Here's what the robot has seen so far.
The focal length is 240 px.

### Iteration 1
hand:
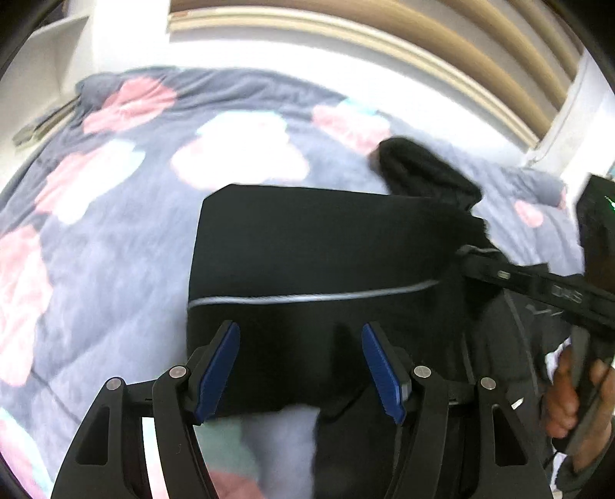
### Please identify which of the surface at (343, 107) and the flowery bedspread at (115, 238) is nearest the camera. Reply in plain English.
The flowery bedspread at (115, 238) is nearer.

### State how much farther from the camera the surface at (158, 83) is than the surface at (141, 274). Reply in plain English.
Around 196 millimetres deeper.

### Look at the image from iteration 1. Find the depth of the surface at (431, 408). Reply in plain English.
56 millimetres, roughly.


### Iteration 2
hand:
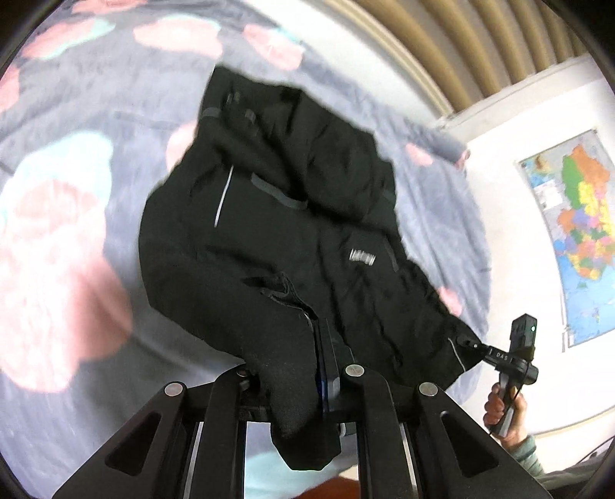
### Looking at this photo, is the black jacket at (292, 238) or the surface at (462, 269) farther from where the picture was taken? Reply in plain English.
Farther: the surface at (462, 269)

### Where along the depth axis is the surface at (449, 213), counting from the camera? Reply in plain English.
The surface at (449, 213) sits about 763 millimetres away.

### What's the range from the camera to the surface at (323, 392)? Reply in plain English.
Estimated at 75 millimetres.

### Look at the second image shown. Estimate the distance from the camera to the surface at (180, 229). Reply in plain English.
Approximately 230 millimetres.


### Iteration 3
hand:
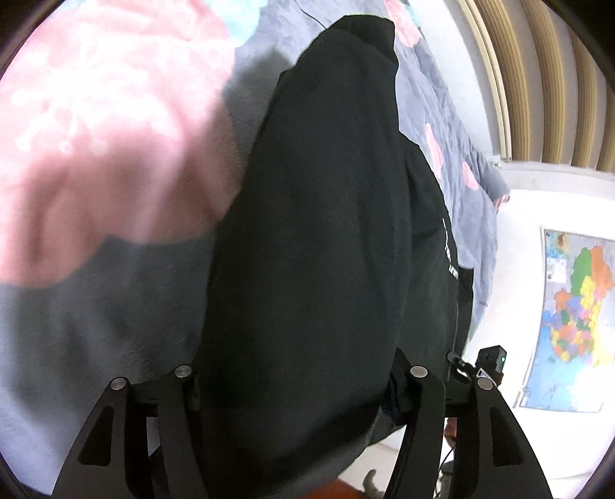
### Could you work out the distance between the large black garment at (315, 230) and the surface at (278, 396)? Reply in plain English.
approx 52 millimetres

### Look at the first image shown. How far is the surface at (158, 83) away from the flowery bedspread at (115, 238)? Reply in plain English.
My estimate is 532 millimetres.

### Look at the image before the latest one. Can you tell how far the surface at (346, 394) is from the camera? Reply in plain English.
75 millimetres from the camera.

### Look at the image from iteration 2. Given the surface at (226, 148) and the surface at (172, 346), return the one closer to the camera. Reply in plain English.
It looks like the surface at (172, 346) is nearer.

